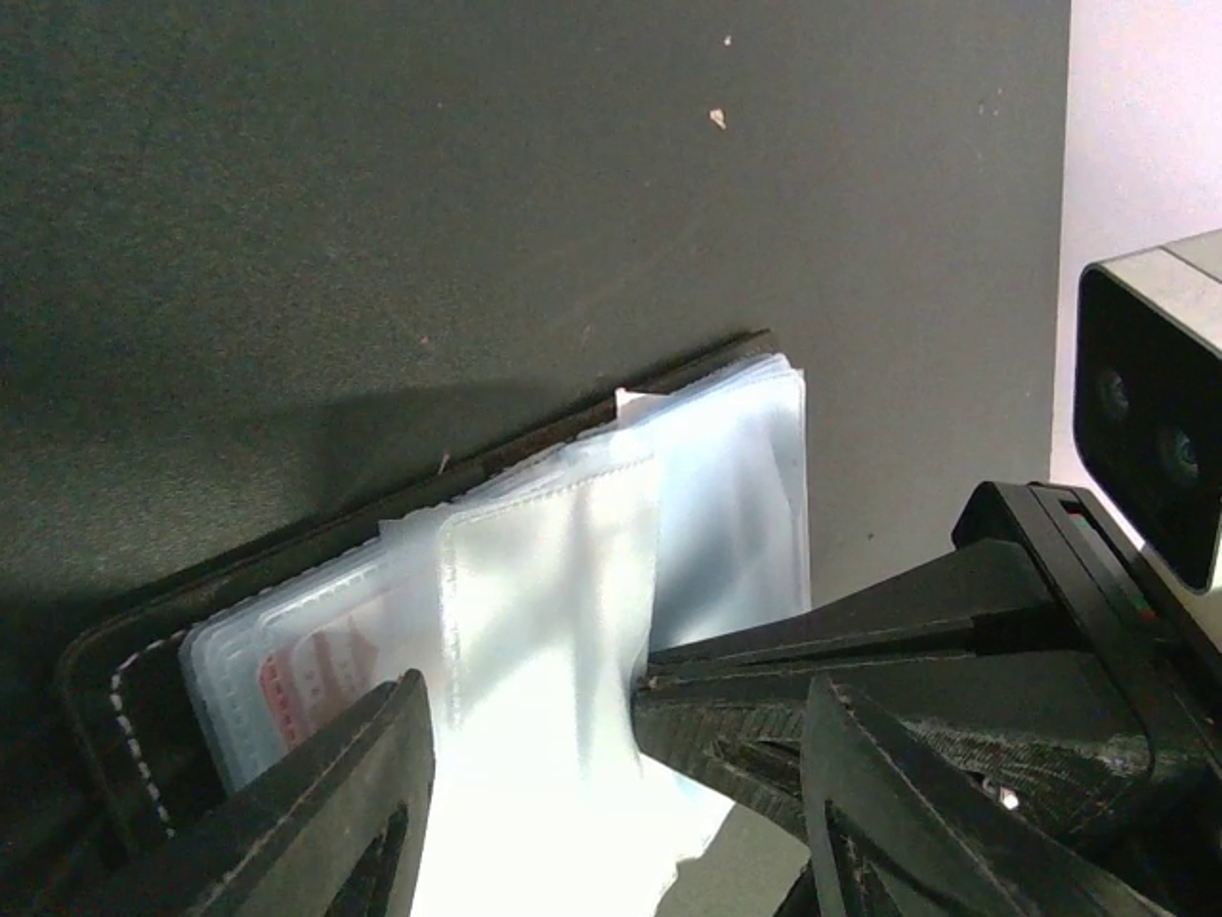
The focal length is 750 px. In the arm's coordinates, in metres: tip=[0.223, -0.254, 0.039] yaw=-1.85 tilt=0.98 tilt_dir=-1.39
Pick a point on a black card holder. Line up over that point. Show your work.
Black card holder: pixel (121, 686)
Spot straight below the gripper: (490, 682)
Error right in the picture ≈ -0.045 m
Error up in the picture ≈ 0.010 m
Picture right, in the arm's axes = (cos(yaw), sin(yaw)) = (cos(-1.85), sin(-1.85)) = (-0.276, -0.961)
Picture up, in the arm's axes = (-sin(yaw), cos(yaw)) = (0.961, -0.276)
Move = error right · picture right + error up · picture up = -0.045 · (-0.276, -0.961) + 0.010 · (0.961, -0.276) = (0.022, 0.040) m
Goal = tip + move = (0.223, -0.254) + (0.022, 0.040) = (0.245, -0.214) m
Distance to move = √(0.022² + 0.040²) = 0.046 m
Already lined up (within 0.02 m)? 0.046 ≥ 0.02, so no
